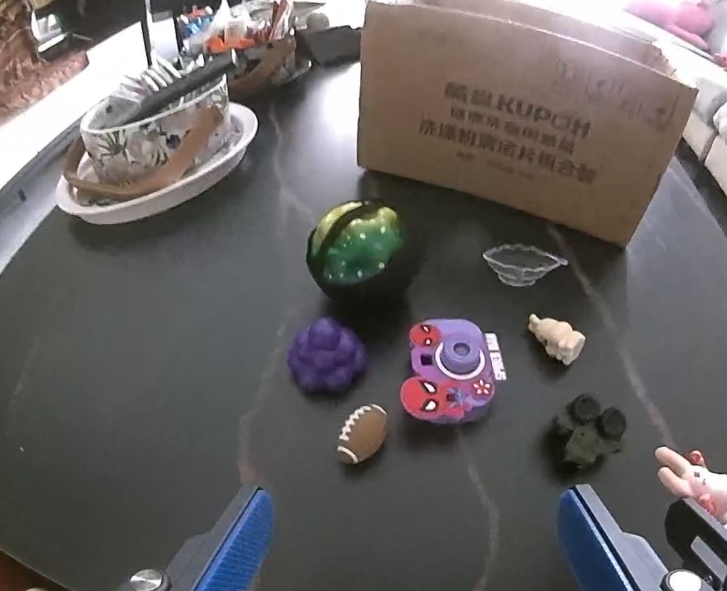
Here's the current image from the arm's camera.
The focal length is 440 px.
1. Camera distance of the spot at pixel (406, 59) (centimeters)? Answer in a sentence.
Seen from the camera, the spot at pixel (406, 59) lies at a depth of 29.0 cm.
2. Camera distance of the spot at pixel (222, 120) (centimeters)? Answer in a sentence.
Seen from the camera, the spot at pixel (222, 120) lies at a depth of 37.9 cm.
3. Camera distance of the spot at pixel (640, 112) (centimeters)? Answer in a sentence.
Seen from the camera, the spot at pixel (640, 112) lies at a depth of 23.8 cm.
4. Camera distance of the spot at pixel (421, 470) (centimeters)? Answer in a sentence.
Seen from the camera, the spot at pixel (421, 470) lies at a depth of 19.7 cm.
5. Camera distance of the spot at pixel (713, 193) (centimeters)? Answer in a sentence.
Seen from the camera, the spot at pixel (713, 193) lies at a depth of 110.8 cm.
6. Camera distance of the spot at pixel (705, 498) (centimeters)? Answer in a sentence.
Seen from the camera, the spot at pixel (705, 498) lies at a depth of 10.7 cm.
